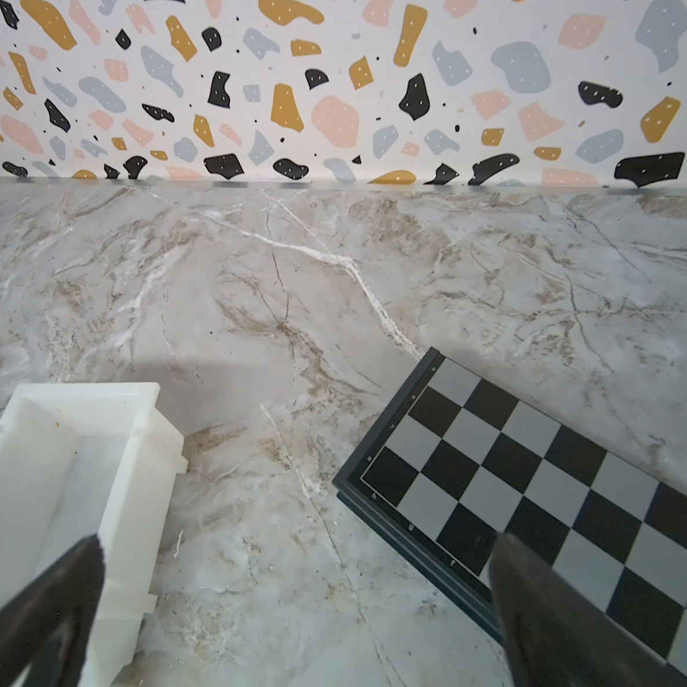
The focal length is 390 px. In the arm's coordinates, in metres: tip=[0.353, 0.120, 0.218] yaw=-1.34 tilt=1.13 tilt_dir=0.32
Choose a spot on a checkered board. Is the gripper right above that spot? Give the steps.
Checkered board: at (596, 501)
Where the gripper would land: (360, 623)
Offset right in the image ≈ 0.145 m
Offset up in the image ≈ 0.052 m
Image right, in the arm's axes = (cos(yaw), sin(yaw)) = (cos(-1.34), sin(-1.34)) = (0.229, -0.973)
Image up, in the arm's axes = (-sin(yaw), cos(yaw)) = (0.973, 0.229)
Move = offset right × image right + offset up × image up = 0.145 × (0.229, -0.973) + 0.052 × (0.973, 0.229) = (0.084, -0.129) m
New position = tip + move = (0.353, 0.120) + (0.084, -0.129) = (0.437, -0.009) m
Length of the move = √(0.084² + (-0.129)²) = 0.154 m
Lined up (within 0.02 m)? 0.154 ≥ 0.02, so no
